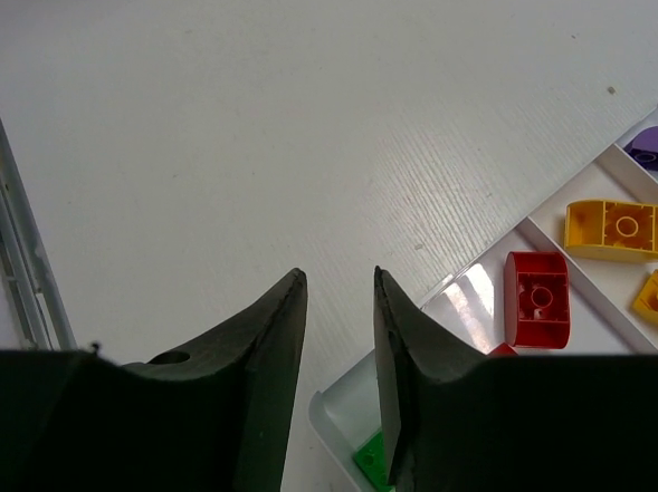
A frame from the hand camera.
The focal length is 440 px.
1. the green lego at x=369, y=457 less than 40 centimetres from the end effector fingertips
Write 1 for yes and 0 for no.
1
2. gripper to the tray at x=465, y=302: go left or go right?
right
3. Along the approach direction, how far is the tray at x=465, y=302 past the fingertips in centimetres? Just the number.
8.0
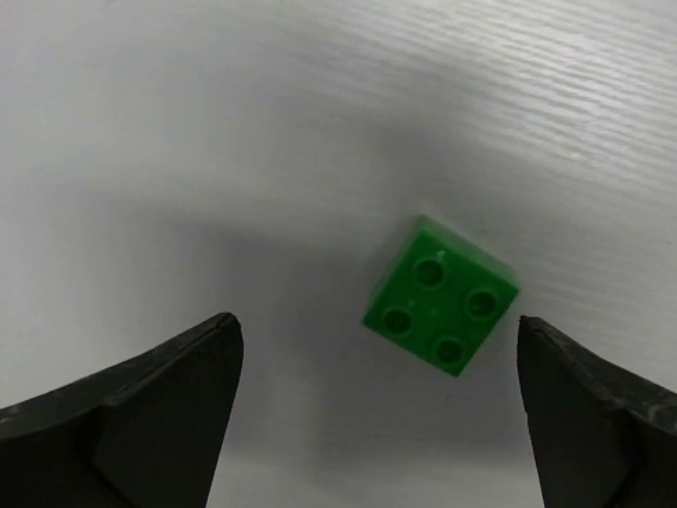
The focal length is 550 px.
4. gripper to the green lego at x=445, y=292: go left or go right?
right
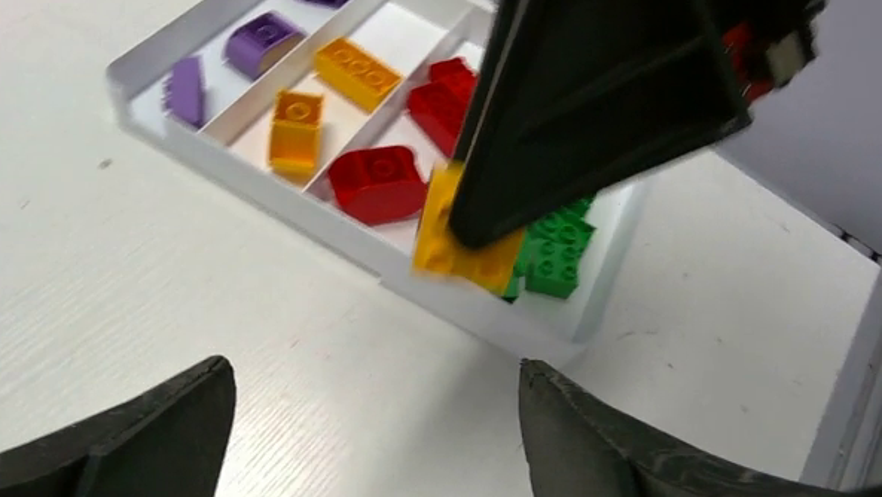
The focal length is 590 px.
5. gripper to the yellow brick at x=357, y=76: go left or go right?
left
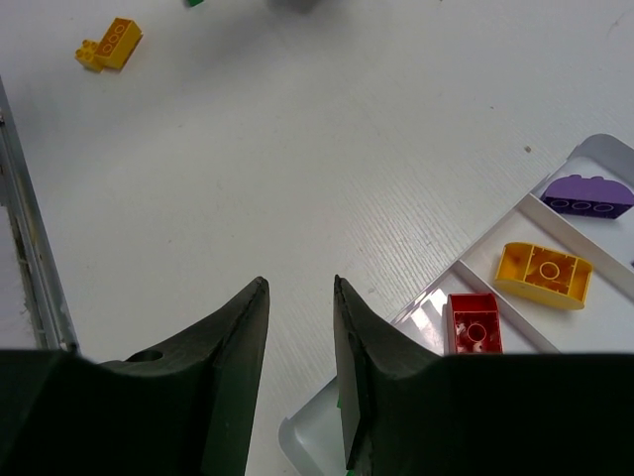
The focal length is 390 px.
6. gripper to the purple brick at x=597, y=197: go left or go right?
right
